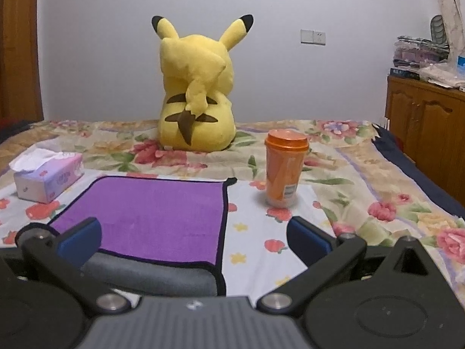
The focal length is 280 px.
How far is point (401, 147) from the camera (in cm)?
88.4
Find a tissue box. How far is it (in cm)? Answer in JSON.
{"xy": [43, 184], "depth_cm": 48.3}
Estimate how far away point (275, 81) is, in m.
1.719
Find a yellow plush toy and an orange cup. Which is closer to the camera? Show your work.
Yellow plush toy: pixel (197, 121), depth ≈ 79.8 cm
Orange cup: pixel (285, 146), depth ≈ 45.8 cm
Compare the depths: 45.8 < 79.8
Answer: orange cup
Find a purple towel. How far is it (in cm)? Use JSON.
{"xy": [155, 220], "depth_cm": 45.8}
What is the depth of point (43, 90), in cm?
192.6
